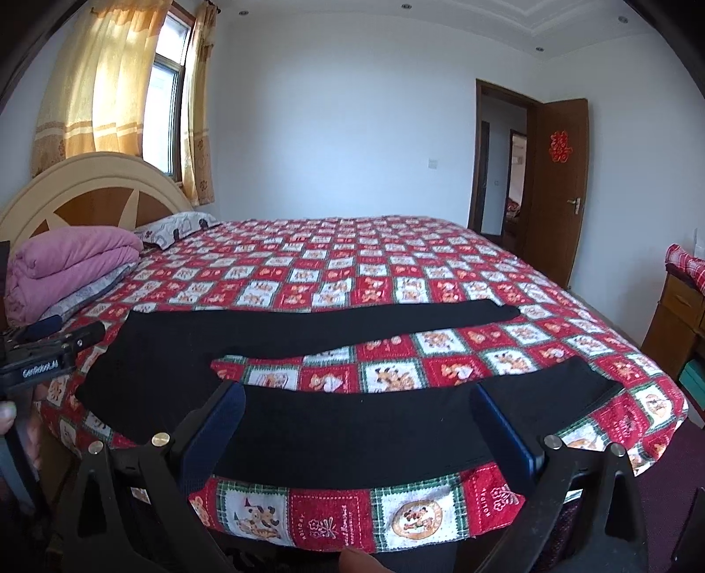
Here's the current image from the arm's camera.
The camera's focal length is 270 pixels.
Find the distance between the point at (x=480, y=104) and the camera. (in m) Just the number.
1.936
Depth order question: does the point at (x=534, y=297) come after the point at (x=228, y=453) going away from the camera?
Yep.
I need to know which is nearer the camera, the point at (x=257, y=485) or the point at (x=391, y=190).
point at (x=257, y=485)
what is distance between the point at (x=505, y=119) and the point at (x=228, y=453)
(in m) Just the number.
4.980
